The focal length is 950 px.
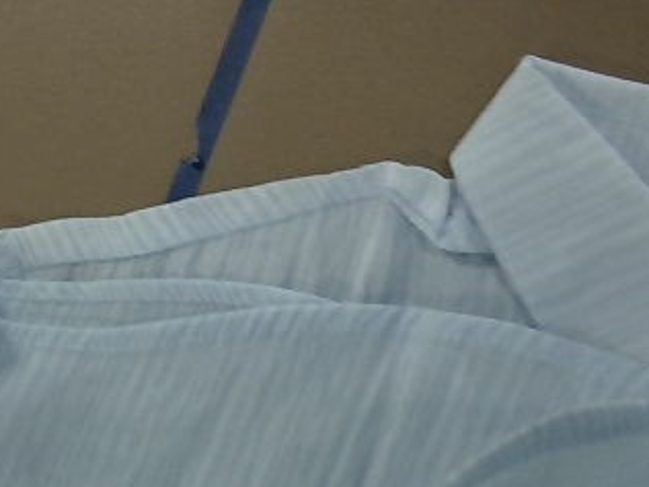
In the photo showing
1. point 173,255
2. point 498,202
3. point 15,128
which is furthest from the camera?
point 15,128

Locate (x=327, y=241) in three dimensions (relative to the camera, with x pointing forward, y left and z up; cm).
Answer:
(29.8, -0.1, 0.1)

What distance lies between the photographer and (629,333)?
0.275 m

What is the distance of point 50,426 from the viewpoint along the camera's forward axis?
31.8cm

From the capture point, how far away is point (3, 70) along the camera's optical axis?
0.333m

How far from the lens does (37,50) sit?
330 mm

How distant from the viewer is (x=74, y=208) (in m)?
0.322

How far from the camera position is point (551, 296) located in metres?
0.282

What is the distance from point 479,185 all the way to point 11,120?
165mm

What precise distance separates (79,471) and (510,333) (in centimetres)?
14.9

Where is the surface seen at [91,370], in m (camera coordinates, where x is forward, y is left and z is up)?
(0.315, 0.079, -0.043)

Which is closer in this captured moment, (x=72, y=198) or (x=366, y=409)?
(x=366, y=409)

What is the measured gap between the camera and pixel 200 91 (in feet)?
1.025

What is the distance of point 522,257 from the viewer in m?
0.284

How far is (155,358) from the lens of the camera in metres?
0.310

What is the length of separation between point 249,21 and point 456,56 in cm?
6.8

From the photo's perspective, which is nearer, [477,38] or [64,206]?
[477,38]

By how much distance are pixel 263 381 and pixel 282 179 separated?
0.064m

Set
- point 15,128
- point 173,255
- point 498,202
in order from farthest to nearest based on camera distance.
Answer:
point 15,128, point 173,255, point 498,202

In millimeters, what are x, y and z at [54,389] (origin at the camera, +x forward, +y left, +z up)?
(319, 93, -50)

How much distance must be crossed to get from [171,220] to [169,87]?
0.045 metres
